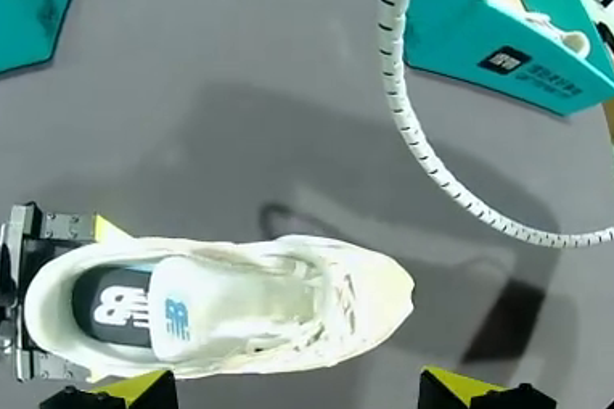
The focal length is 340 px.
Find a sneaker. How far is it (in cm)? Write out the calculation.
Pixel: (243, 309)
Edge pixels: (218, 242), (218, 374)
Size in pixels = 374 - 242 = 132 px
Real size: about 8.1 cm
Depth = focal length * real size / size in pixels = 340 * 8.1 / 132 = 20.9 cm
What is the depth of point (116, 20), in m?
0.26
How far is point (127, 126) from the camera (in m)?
0.27
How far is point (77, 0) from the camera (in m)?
0.25
